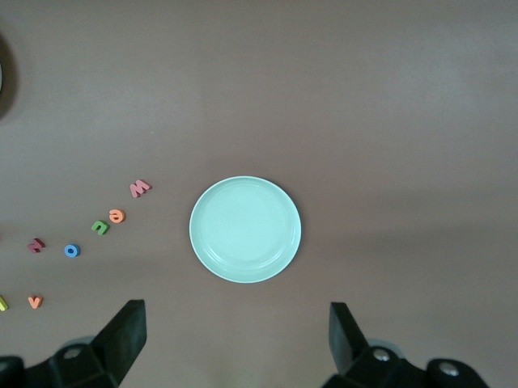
How far are the tips of the gripper jaws from the blue plate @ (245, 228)? (Unit: meters)

About 0.412 m straight-line.

